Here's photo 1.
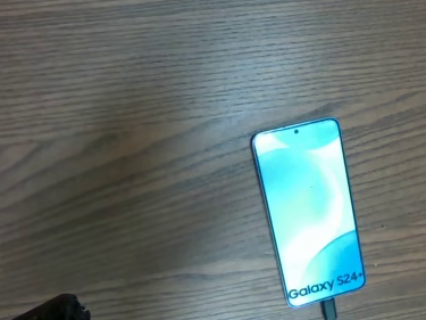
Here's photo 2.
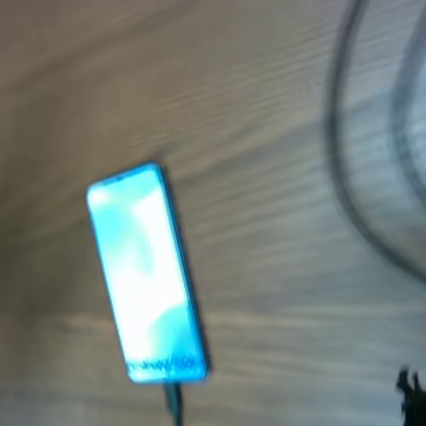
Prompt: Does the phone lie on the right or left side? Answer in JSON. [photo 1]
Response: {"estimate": "right"}

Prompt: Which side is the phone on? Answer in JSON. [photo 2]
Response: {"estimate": "left"}

